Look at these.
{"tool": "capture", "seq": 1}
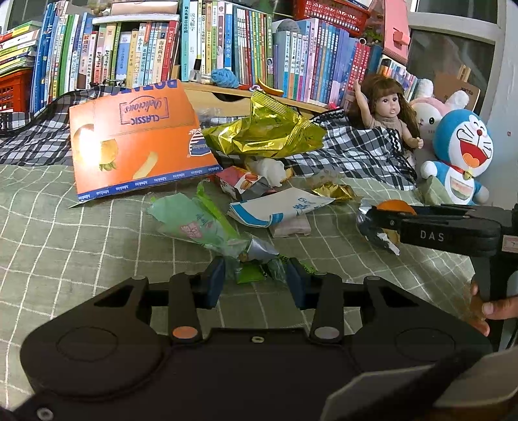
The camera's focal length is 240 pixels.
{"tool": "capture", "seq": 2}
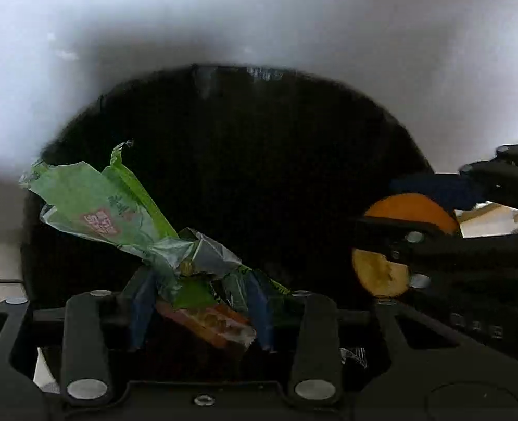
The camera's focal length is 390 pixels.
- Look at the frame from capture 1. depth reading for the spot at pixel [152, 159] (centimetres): 19.5
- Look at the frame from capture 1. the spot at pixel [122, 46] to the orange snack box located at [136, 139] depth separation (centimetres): 20.7
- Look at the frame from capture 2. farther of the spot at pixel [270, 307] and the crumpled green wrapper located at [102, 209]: crumpled green wrapper located at [102, 209]
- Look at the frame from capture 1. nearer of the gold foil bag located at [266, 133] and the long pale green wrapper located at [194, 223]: long pale green wrapper
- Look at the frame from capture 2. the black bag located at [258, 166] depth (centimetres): 30.6
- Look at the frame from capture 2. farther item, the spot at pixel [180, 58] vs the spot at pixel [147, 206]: spot at pixel [180, 58]
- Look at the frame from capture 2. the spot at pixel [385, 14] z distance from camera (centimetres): 20.5
